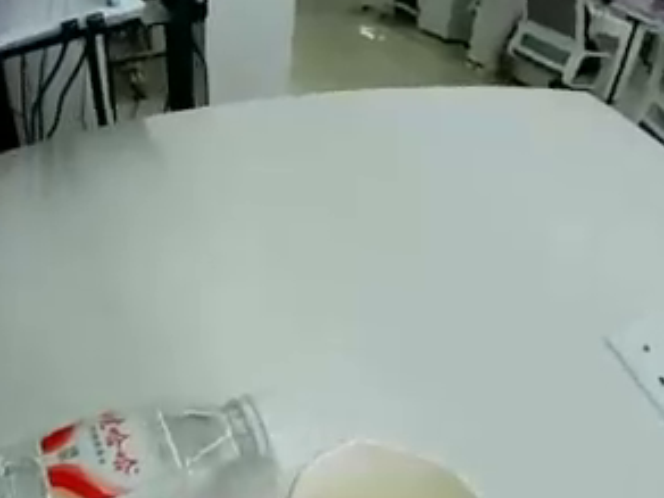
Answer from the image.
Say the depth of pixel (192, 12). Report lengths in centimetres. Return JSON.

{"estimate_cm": 52.8}

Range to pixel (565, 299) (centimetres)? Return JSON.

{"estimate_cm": 37.0}

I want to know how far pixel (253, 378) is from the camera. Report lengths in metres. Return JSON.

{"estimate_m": 0.274}

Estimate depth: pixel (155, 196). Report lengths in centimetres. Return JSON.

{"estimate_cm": 39.9}

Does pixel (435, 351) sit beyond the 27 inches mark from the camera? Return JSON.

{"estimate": false}

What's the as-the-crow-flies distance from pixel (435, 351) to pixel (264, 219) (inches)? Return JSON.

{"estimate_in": 6.9}

